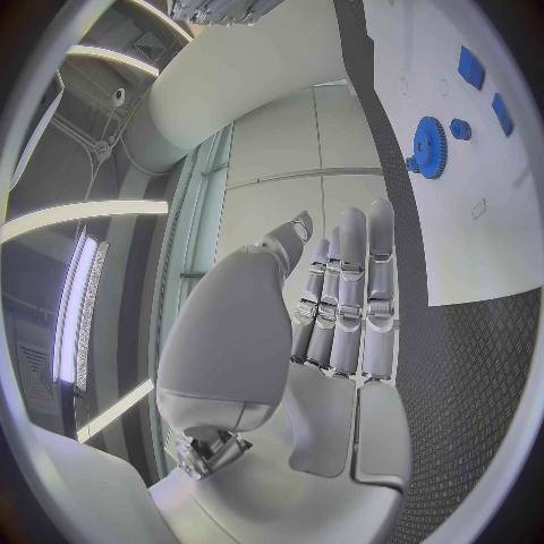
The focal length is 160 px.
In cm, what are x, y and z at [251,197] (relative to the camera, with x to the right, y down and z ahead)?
(-20.7, -53.6, 128.8)

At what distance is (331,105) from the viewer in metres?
1.128

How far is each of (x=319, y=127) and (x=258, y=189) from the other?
0.744 m

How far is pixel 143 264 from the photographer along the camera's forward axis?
153.4 centimetres

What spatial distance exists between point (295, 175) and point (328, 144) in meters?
0.376

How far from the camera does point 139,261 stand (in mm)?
1494

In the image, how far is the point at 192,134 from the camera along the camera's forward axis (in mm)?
1162

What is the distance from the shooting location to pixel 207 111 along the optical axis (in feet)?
3.207

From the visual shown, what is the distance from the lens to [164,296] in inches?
60.06

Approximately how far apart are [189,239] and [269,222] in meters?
1.181

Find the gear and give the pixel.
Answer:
(428, 146)

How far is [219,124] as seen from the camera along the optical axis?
3.717ft

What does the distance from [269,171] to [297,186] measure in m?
0.306

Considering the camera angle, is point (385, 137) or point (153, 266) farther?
point (153, 266)

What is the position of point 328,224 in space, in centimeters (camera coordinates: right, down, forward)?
(37.7, -27.6, 102.8)

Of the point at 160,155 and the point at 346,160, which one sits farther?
the point at 160,155

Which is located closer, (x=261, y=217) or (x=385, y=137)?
(x=385, y=137)

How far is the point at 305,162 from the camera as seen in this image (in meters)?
1.146
